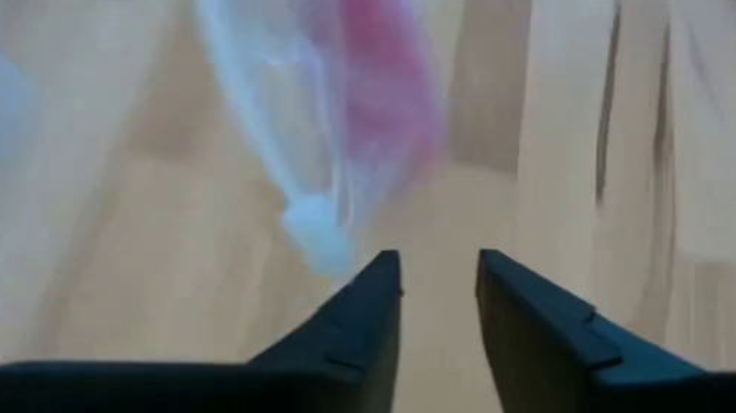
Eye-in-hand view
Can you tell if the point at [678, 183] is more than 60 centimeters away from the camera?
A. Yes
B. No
B
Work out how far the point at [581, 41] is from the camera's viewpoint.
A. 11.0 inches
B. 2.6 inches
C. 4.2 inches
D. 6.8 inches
A
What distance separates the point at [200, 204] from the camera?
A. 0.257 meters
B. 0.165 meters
A
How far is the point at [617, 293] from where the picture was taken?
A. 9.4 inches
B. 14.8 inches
A
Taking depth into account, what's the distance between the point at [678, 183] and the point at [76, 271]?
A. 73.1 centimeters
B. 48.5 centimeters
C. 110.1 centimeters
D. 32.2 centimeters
D
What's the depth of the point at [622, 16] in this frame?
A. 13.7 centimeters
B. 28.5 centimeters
B
